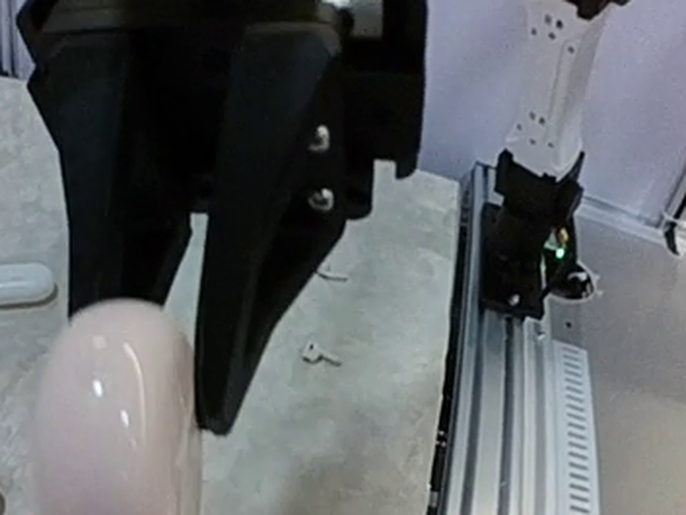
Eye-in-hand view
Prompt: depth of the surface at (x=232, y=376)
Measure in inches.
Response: Around 4.7 inches.

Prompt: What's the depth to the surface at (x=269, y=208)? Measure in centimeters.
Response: Around 12.3 centimeters.

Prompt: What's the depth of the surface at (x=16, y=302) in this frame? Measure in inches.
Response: Around 20.4 inches.

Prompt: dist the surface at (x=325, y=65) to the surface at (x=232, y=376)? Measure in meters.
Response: Around 0.062 meters.

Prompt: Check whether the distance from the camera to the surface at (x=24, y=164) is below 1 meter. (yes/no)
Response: Yes.

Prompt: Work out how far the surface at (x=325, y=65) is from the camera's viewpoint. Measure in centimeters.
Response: Around 12.6 centimeters.

